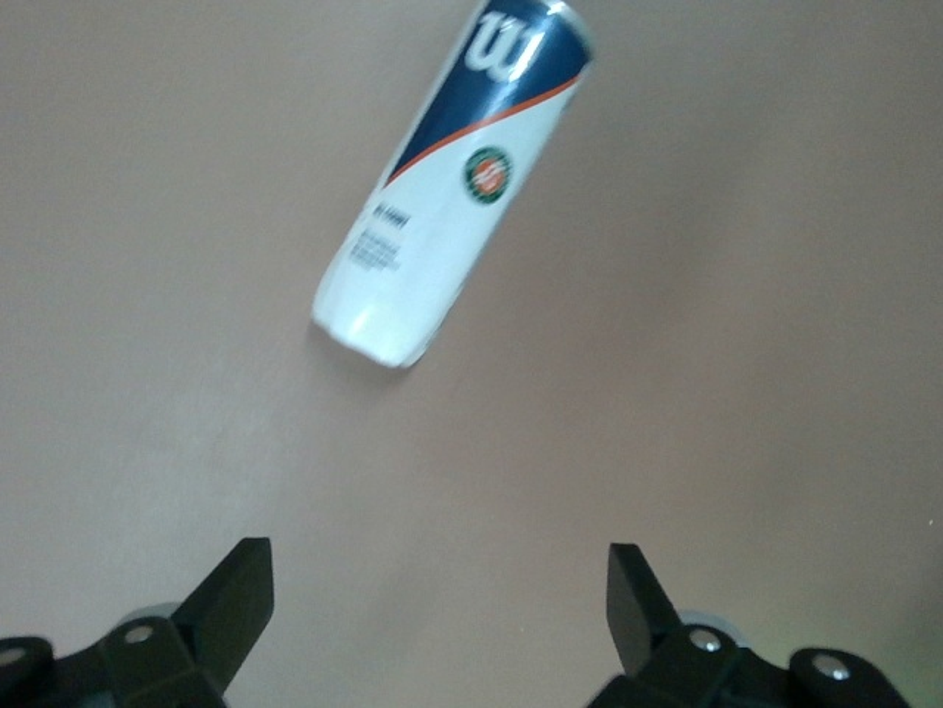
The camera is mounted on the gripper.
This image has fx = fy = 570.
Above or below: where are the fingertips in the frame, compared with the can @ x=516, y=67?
below
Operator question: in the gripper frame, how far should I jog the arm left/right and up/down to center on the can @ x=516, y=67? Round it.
3 cm to the right and 20 cm up
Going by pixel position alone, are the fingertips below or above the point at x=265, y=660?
above
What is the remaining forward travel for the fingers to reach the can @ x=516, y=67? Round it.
around 15 cm
